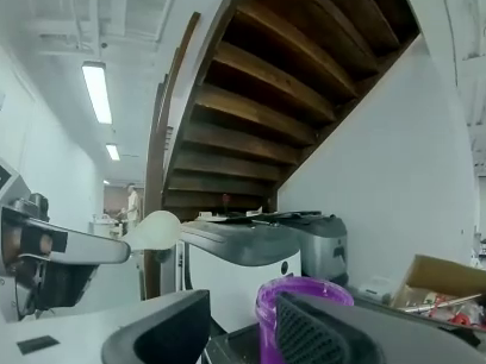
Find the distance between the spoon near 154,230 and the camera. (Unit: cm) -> 20.0 centimeters or so.
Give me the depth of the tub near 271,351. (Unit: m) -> Somewhere near 0.250 meters.
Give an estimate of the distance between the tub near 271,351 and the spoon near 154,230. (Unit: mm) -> They're about 269 millimeters apart.
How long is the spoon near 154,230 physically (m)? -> It's 0.063 meters long.
